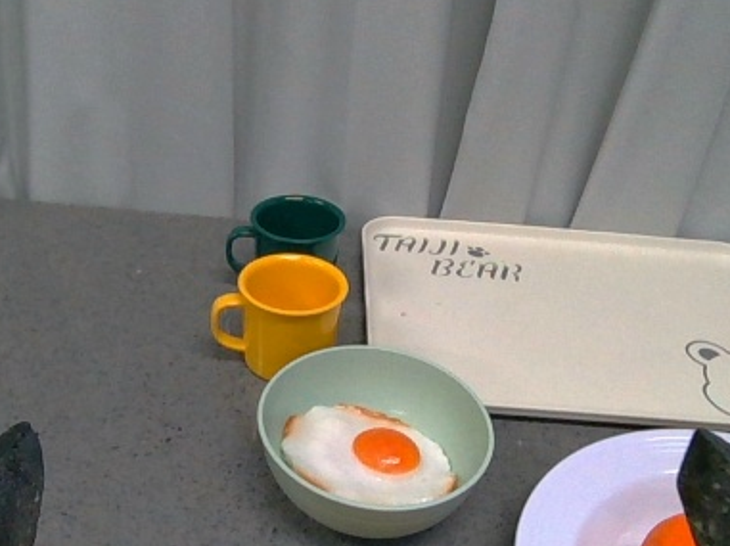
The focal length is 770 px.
1. How far is the plate seen at [585, 522] from where the fingertips are? (Unit: millimetres) No need to be exact.
370 mm.
2. How far does the arm still need to advance before the fingertips are even with the bowl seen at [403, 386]? (Unit: millimetres) No need to be exact.
323 mm.
3. Operator question: is the bowl to the gripper's left in this view? True or false?
False.
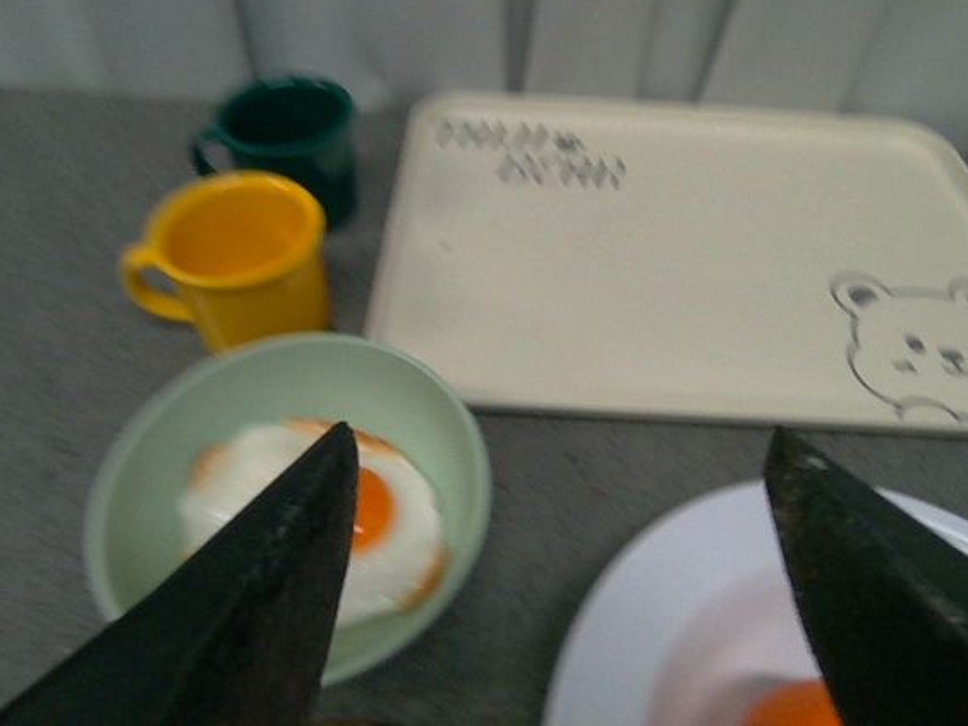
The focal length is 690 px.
4. How far is the plate seen at [685, 630] from where the fingertips are? (Unit: millimetres) No need to be exact.
180 mm.
5. How far does the arm still need to advance before the fingertips are even with the bowl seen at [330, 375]? (Unit: millimetres) No need to be exact.
159 mm.
6. Operator question: is the bowl to the gripper's left in this view? True or false?
True.
